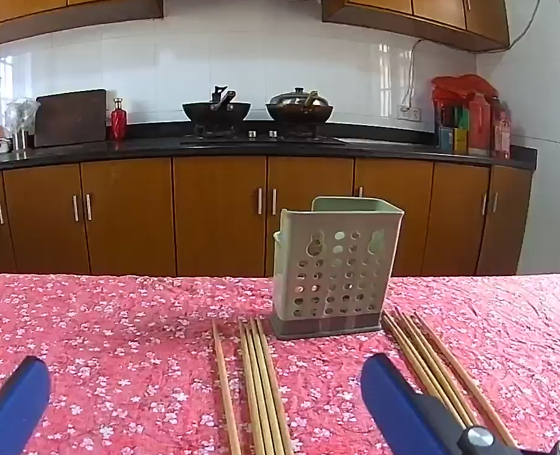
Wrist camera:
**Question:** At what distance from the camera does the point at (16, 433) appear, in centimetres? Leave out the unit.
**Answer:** 6.9

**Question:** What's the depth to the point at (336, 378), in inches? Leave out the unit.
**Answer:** 13.3

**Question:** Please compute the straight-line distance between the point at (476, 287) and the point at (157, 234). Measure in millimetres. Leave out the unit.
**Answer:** 1258

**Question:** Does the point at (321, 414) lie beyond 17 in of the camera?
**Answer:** no

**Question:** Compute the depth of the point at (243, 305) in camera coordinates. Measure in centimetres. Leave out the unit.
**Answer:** 47.2

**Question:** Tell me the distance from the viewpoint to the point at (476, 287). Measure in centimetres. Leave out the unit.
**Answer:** 57.3

